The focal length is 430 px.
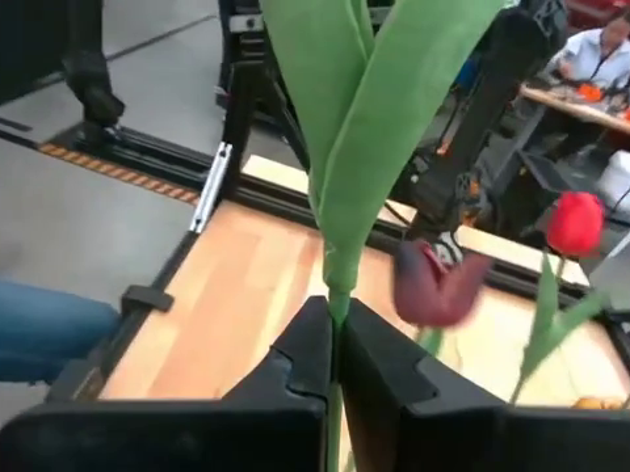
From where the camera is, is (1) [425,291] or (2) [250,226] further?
(2) [250,226]

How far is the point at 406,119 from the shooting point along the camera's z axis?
7.2cm

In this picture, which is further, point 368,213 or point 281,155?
point 281,155

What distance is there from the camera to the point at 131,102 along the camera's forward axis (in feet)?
8.80

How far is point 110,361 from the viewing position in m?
0.45

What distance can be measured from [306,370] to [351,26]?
2.20 inches

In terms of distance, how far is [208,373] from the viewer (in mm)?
477

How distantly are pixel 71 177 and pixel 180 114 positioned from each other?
0.98 meters

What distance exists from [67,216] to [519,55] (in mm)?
1772

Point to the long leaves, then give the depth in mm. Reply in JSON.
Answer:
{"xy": [364, 119], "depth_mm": 74}

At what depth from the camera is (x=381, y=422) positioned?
2.73 inches

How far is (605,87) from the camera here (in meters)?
3.08

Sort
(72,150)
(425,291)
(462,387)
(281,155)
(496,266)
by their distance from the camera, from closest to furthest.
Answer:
(462,387)
(425,291)
(496,266)
(72,150)
(281,155)

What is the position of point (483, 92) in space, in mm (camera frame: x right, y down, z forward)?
(235, -201, 599)

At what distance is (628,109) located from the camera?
2878 mm

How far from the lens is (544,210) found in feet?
7.21

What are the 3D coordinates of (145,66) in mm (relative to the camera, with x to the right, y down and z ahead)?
(-1304, -1301, 3174)

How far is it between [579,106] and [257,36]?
121.34 inches
